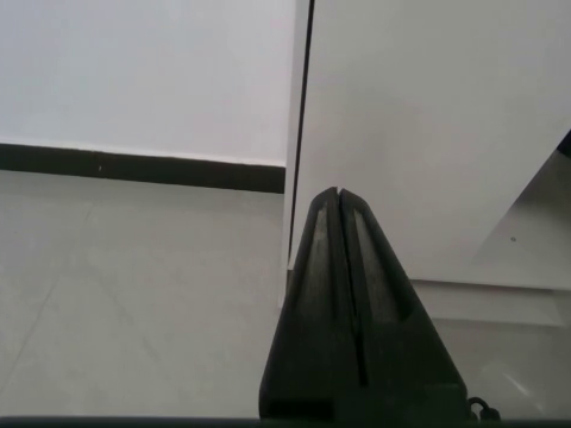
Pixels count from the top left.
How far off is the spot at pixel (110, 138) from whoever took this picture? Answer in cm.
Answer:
52.8 cm
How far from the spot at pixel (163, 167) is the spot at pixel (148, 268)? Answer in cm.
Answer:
14.2 cm
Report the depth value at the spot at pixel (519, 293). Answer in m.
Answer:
0.484 m
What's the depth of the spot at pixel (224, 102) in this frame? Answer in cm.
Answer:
47.5 cm
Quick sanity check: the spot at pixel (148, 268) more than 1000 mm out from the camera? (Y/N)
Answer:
N
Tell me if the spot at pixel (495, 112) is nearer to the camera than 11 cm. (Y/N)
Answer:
N
